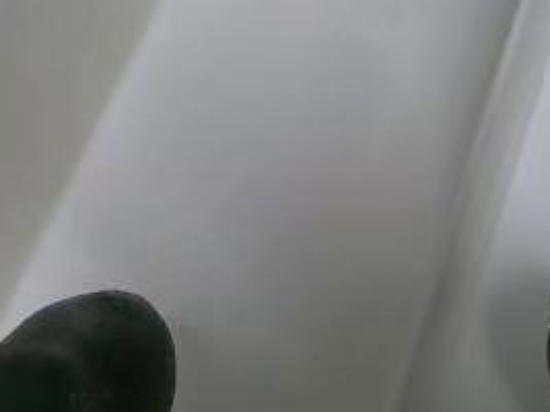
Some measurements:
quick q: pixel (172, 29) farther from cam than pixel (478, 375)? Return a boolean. true
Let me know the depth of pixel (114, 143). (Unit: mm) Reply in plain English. Somewhere near 141 millimetres.
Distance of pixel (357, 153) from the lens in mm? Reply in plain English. Roughly 130 millimetres from the viewpoint.
